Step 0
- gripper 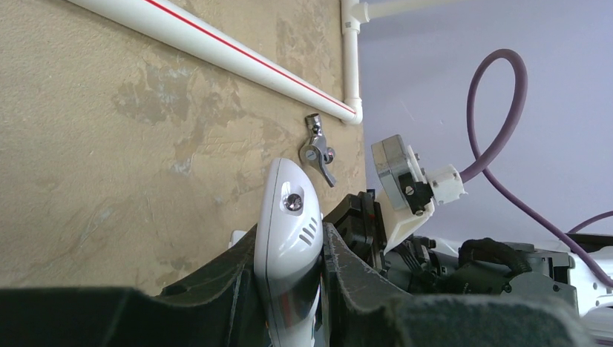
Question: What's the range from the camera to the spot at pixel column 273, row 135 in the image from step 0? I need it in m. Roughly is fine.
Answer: 0.36 meters

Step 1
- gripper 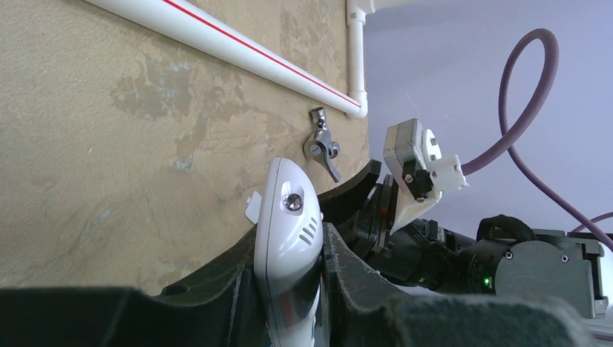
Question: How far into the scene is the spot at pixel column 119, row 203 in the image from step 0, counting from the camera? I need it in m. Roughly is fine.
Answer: 0.19 meters

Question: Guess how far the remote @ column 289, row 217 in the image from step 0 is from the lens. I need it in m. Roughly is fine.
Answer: 0.10 meters

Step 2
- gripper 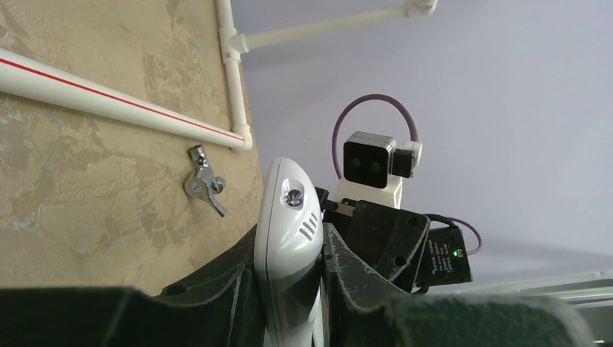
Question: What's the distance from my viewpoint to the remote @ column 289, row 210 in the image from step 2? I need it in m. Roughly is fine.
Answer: 0.11 meters

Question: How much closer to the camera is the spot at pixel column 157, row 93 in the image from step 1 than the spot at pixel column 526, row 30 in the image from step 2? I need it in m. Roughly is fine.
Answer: 0.51 meters

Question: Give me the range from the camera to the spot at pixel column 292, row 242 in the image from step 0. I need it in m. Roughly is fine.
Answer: 0.10 meters

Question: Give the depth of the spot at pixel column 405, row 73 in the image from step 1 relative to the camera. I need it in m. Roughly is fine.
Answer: 0.73 meters

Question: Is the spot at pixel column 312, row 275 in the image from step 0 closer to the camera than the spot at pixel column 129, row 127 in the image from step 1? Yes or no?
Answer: Yes

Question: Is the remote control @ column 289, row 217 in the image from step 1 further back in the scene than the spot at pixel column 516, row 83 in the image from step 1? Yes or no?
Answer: No

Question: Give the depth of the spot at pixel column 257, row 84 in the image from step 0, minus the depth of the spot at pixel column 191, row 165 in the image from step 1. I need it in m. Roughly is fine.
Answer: 0.09 meters

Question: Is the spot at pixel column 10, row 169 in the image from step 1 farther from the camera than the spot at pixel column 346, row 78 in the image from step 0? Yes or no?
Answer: No

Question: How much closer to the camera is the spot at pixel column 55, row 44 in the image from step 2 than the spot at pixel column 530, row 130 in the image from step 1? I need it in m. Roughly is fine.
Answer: 0.40 meters

